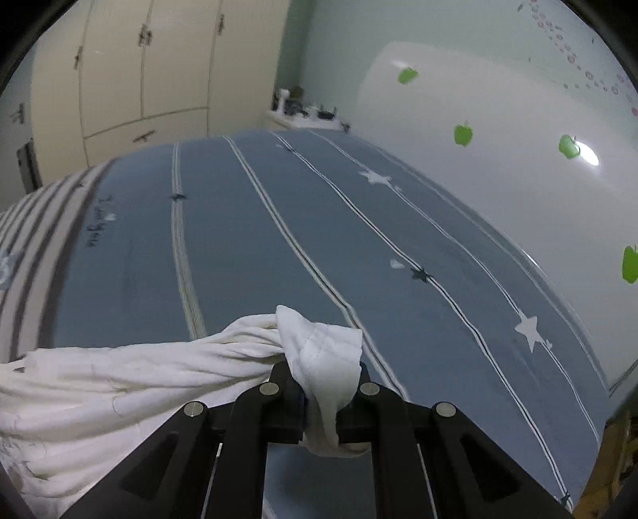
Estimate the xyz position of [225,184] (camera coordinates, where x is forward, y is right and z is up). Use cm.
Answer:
(48.8, -20.3, 20.3)

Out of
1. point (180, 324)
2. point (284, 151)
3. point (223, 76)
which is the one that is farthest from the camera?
point (223, 76)

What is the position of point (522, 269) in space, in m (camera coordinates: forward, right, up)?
(0.474, 0.521, 0.021)

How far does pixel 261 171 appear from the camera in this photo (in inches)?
21.98

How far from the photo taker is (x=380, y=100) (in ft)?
2.72

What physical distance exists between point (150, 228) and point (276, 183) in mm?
289

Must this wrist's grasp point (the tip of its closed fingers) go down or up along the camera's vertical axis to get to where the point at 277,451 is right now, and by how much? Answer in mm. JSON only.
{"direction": "down", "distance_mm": 121}

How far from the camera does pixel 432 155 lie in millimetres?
735

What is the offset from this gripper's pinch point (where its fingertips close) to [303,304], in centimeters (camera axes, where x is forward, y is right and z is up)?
(17.9, -2.1, 0.3)

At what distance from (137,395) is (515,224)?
851mm

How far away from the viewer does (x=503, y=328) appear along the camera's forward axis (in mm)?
327

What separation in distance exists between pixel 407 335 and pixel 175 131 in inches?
56.36

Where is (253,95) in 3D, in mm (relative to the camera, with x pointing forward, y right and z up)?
(1106, -373, 1043)

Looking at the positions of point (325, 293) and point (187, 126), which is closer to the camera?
point (325, 293)

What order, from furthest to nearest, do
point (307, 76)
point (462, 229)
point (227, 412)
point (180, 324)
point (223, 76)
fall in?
1. point (307, 76)
2. point (223, 76)
3. point (462, 229)
4. point (180, 324)
5. point (227, 412)

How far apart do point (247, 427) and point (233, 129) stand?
4.966 ft

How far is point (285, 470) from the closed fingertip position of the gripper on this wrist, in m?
0.14

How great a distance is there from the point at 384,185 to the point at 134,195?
2.044 feet

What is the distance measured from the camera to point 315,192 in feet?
1.70

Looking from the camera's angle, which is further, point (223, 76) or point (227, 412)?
point (223, 76)

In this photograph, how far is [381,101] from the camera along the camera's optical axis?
827 mm

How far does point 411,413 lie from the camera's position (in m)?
0.07

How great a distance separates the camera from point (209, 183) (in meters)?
0.48

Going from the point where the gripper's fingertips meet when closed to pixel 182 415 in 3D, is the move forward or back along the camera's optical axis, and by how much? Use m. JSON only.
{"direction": "back", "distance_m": 0.068}

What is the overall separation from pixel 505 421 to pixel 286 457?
278mm

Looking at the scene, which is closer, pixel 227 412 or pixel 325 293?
pixel 227 412

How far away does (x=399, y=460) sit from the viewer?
0.158ft
